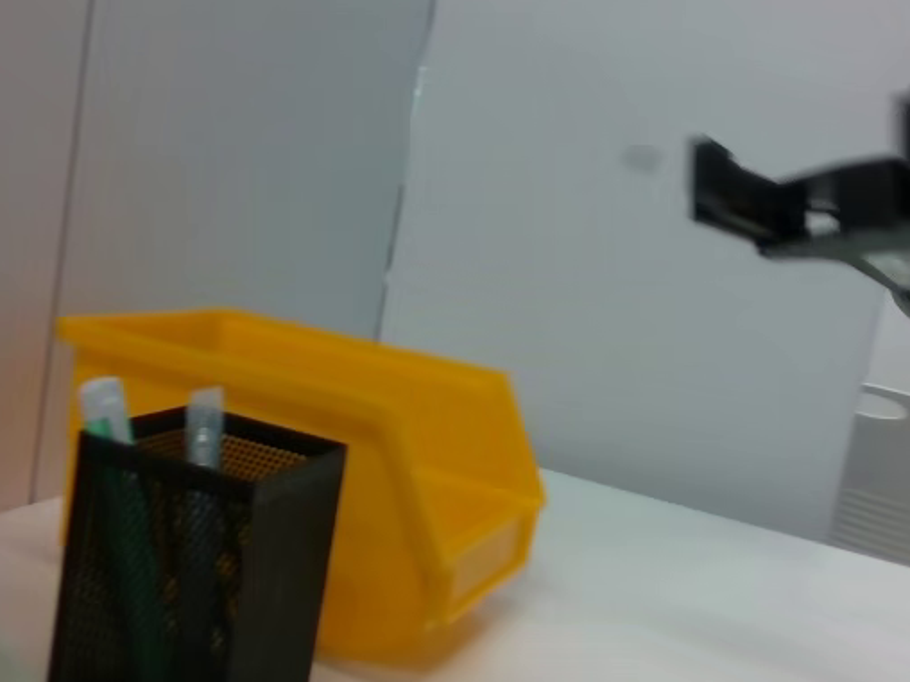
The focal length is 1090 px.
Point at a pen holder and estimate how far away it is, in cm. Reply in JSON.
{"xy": [192, 582], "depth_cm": 36.4}
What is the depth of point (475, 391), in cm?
57.7
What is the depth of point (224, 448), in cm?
43.8
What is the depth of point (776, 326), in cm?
87.3
